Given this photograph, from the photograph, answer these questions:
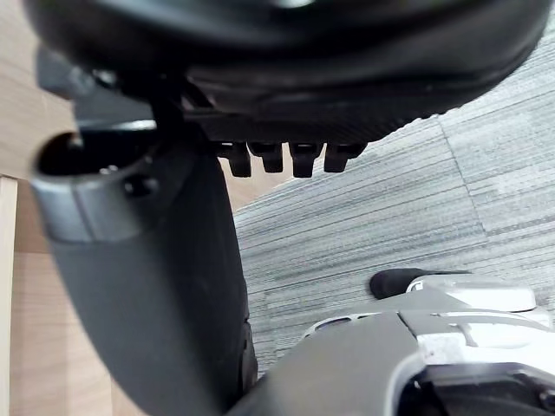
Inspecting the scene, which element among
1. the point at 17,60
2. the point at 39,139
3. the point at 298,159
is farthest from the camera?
the point at 39,139

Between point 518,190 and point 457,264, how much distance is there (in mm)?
180

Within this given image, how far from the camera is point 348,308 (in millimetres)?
580

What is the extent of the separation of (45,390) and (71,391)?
0.061 metres

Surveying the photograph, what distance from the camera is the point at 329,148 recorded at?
0.358ft

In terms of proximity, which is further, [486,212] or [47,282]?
[47,282]

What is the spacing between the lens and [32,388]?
0.555 m

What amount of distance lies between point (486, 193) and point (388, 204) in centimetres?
18.1

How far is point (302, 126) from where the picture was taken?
6.1cm

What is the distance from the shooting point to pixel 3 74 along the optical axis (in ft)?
0.748

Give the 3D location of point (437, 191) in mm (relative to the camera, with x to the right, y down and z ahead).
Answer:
(327, -35, 552)

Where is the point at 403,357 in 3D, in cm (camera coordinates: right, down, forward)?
(3.5, 4.2, 7.4)

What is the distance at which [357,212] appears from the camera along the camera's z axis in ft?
2.002

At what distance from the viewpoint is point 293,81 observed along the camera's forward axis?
0.048 meters

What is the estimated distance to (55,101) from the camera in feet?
0.886

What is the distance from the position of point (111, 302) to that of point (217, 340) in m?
0.026

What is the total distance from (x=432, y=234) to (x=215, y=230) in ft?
1.911

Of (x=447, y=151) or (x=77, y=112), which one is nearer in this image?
(x=77, y=112)

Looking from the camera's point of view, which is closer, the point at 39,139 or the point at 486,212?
the point at 39,139

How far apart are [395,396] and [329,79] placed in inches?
2.97

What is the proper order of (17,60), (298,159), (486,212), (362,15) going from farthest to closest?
(486,212), (17,60), (298,159), (362,15)

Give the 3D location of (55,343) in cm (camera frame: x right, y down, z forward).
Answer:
(-53.9, 32.3, 62.0)

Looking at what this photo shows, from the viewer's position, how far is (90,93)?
49 millimetres
